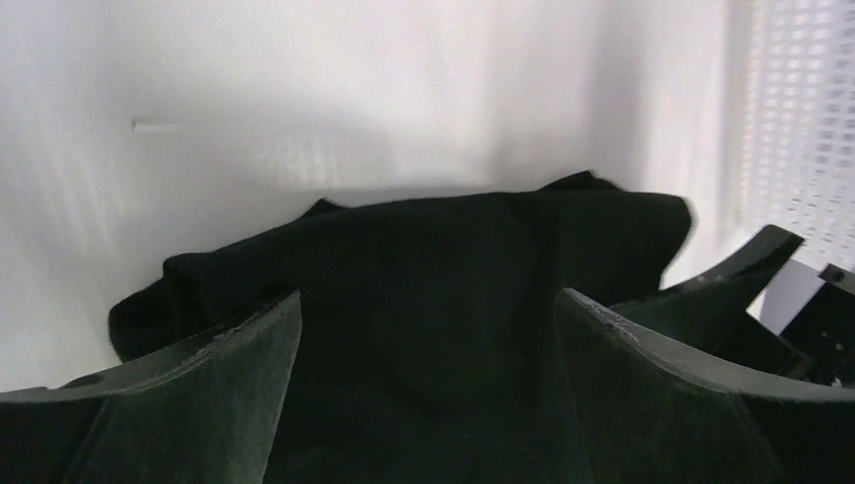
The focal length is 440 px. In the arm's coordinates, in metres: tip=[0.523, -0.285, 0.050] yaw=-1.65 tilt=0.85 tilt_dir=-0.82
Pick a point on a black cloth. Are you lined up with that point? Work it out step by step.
Black cloth: at (429, 400)
Where the gripper would land, going straight down: (375, 271)
Gap right in the picture ≈ 0.026 m
Gap up in the picture ≈ -0.072 m
Picture right, in the arm's axes = (cos(yaw), sin(yaw)) = (cos(-1.65), sin(-1.65)) = (-0.079, -0.997)
Picture up, in the arm's axes = (-sin(yaw), cos(yaw)) = (0.997, -0.079)
Move = gap right × picture right + gap up × picture up = 0.026 × (-0.079, -0.997) + (-0.072) × (0.997, -0.079) = (-0.074, -0.020) m
Target = tip + move = (0.523, -0.285) + (-0.074, -0.020) = (0.449, -0.305) m
Length of the move = √((-0.074)² + (-0.020)²) = 0.077 m
Lined up (within 0.02 m)? 0.077 ≥ 0.02, so no
